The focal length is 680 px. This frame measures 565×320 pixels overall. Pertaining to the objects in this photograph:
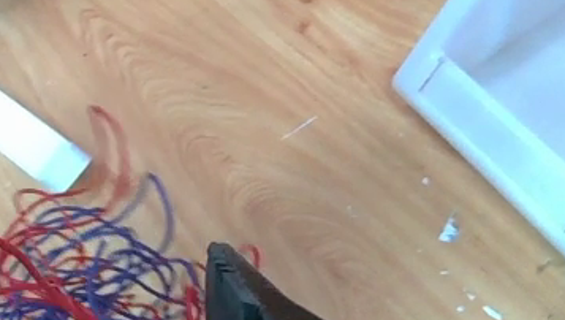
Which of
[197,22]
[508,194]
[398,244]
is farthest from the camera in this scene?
[197,22]

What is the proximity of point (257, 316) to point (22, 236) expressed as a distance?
31.1 cm

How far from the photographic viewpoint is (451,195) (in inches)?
14.33

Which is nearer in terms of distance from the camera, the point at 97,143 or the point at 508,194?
the point at 508,194

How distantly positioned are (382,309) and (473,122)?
0.097 meters

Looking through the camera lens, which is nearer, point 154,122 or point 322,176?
point 322,176

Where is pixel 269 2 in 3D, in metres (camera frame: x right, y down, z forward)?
(-0.009, -0.096, 0.426)

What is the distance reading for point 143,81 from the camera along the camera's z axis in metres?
0.413

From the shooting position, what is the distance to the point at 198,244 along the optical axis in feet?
1.199

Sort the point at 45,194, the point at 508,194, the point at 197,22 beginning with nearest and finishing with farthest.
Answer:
the point at 508,194, the point at 45,194, the point at 197,22

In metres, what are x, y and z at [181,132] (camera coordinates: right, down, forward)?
(-0.059, -0.016, 0.395)

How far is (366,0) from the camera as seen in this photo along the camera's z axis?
41.8 cm

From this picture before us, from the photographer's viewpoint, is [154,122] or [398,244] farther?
[154,122]

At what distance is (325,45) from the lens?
409mm

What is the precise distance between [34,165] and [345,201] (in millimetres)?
173

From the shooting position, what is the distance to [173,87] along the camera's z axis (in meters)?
0.409

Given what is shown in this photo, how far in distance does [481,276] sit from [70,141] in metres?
0.224

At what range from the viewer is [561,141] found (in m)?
0.367

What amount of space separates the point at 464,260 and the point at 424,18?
140 mm

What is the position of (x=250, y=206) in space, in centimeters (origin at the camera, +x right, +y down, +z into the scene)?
(-1.8, 2.5, 37.2)

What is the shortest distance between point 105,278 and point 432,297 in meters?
0.167

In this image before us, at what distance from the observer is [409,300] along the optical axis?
1.129 feet

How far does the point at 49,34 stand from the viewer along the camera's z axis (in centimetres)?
43.7
